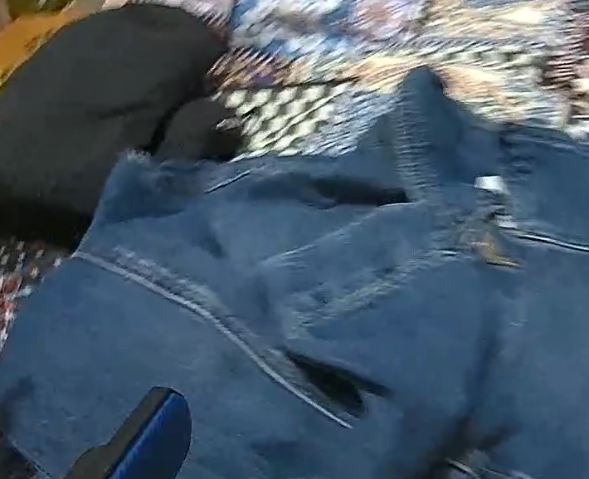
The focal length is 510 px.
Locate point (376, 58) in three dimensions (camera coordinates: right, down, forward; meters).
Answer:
(0.066, -0.158, 0.422)

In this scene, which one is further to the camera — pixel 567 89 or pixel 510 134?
pixel 567 89

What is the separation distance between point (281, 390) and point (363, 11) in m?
0.478

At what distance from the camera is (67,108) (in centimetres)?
39.4

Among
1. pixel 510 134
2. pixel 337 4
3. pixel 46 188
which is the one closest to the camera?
pixel 510 134

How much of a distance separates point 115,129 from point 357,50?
0.308 meters

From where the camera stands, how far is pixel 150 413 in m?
0.098

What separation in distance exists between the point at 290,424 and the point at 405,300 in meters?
0.073

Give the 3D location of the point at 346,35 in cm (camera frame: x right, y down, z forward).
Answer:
(5.2, -23.5, 55.7)

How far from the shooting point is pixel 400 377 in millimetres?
194

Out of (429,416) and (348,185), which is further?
(348,185)

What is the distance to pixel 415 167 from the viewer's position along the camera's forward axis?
28.0 centimetres

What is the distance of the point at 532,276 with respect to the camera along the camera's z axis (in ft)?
0.846

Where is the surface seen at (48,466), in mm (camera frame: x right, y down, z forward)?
(-123, 104, 207)

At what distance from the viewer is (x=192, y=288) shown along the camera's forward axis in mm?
249

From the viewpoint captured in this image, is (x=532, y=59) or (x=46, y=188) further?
(x=532, y=59)

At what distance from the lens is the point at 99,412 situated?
0.225m

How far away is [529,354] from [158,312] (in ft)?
0.602

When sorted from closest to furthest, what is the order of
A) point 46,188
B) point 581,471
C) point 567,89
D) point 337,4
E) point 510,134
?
point 581,471 < point 510,134 < point 46,188 < point 567,89 < point 337,4

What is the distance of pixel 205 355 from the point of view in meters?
0.223

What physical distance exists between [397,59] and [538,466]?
13.33 inches

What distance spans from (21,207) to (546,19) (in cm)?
52.4

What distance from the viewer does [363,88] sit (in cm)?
40.0
